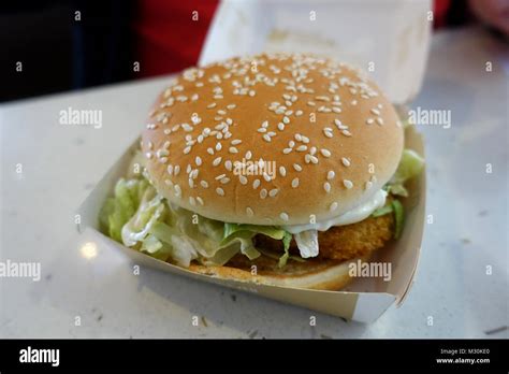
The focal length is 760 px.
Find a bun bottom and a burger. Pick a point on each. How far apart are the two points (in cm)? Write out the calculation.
Bun bottom: at (286, 274), depth ≈ 27.0 cm
Burger: at (266, 173), depth ≈ 25.7 cm
Difference in the image plane ≈ 3.6 cm
Depth difference = 27.0 - 25.7 = 1.3 cm
Straight-line distance = √(difference in the image plane² + depth difference²) = √(3.6² + 1.3²) = 3.8 cm
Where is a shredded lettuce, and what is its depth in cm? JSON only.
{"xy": [170, 228], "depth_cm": 27.8}
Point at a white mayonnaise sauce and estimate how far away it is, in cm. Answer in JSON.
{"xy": [345, 216], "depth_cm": 26.8}
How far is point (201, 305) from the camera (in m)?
0.28
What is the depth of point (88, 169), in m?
0.35
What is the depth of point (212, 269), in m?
0.27
